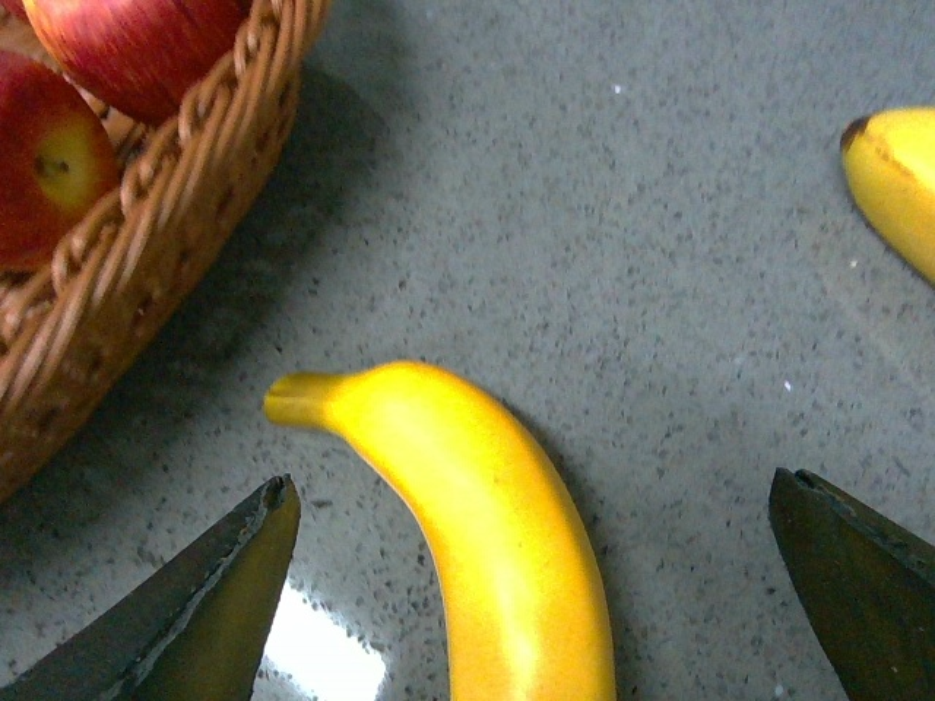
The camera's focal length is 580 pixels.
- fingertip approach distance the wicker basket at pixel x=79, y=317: 4.0 centimeters
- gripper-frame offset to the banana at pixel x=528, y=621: Right by 0.4 centimeters / down by 3.6 centimeters / back by 0.0 centimeters
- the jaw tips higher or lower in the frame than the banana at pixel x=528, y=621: Higher
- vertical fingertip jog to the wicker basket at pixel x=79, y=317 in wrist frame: Up by 1.3 centimeters
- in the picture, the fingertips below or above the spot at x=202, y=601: Above
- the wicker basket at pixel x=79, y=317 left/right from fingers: Left by 9.5 centimeters
